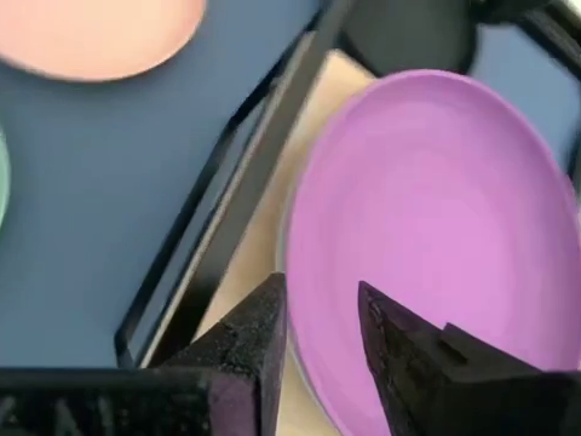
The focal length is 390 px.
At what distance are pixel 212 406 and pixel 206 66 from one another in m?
0.343

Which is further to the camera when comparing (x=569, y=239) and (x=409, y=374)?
(x=569, y=239)

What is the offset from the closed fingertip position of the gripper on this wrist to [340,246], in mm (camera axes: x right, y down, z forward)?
(16, -6, 76)

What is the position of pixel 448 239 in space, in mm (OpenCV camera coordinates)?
(87, 12, 219)

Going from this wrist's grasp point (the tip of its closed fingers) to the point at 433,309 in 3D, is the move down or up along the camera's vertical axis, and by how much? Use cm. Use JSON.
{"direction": "down", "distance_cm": 2.9}

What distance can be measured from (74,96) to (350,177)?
229 mm

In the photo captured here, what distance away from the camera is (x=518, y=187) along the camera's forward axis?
235 millimetres

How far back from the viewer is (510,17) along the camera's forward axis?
0.344 m

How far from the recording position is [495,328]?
0.722ft

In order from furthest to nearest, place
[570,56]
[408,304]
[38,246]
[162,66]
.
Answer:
[570,56] → [162,66] → [38,246] → [408,304]

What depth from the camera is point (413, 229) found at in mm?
209

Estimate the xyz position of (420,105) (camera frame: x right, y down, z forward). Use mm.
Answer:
(68, -58, 206)

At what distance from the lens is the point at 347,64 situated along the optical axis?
0.727 feet

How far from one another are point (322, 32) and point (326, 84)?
3.9 cm

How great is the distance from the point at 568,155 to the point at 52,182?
1.958 ft

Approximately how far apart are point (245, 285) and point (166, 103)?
0.672 feet

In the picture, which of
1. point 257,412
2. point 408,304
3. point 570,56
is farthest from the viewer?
point 570,56

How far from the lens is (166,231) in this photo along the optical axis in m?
0.308

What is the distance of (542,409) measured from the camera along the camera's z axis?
0.041 metres

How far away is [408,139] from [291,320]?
0.118m

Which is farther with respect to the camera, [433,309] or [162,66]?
[162,66]

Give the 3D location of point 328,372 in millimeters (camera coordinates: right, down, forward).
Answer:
(16, 64, 163)

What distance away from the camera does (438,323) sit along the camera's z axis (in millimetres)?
208

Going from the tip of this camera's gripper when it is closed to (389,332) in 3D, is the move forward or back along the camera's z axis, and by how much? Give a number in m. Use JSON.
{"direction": "back", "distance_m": 0.028}

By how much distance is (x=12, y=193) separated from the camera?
270mm

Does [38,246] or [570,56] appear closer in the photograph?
[38,246]

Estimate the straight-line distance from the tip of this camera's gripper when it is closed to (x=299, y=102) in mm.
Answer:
91
